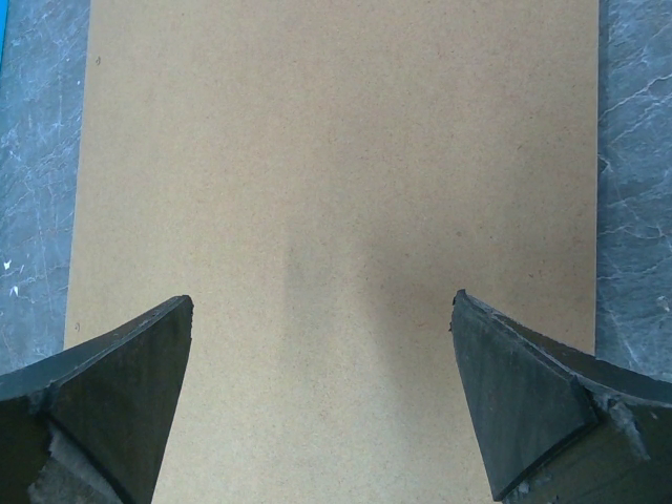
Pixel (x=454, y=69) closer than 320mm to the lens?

yes

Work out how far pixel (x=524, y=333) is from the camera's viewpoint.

about 107mm

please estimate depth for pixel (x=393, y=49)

about 203mm

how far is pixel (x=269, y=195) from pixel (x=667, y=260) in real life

about 166mm

